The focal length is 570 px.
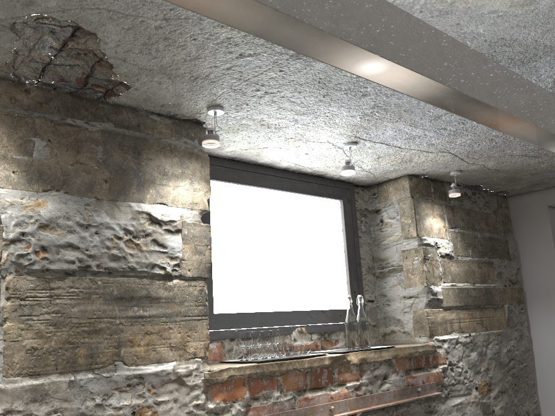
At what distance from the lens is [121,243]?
2.20 metres

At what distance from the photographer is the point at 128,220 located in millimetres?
2248

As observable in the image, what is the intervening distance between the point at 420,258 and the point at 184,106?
1.92m

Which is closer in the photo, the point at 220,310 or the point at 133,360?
the point at 133,360

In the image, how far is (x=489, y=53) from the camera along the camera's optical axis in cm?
208

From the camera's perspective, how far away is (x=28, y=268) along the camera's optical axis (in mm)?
1959

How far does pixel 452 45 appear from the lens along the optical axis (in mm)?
1092

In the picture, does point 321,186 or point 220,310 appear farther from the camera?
point 321,186

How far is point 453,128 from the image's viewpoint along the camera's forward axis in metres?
2.86

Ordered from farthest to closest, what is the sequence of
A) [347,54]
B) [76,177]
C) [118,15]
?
[76,177]
[118,15]
[347,54]

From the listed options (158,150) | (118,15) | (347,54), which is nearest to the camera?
(347,54)

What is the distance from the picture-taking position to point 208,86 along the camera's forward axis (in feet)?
7.26

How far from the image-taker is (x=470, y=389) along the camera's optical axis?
3617mm

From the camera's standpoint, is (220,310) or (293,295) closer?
(220,310)

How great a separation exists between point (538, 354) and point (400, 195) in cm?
178

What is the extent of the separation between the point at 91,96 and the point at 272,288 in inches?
58.0

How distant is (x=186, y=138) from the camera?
253 centimetres

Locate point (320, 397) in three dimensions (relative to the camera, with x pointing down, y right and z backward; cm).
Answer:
(91, 21, -273)

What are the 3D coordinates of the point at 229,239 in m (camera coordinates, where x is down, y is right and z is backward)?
(0.17, -0.26, -3.07)

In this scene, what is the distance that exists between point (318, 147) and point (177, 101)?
3.09ft

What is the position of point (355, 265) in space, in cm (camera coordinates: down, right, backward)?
(37, 51, -368)

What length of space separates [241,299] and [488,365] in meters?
1.89

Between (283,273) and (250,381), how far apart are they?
89cm
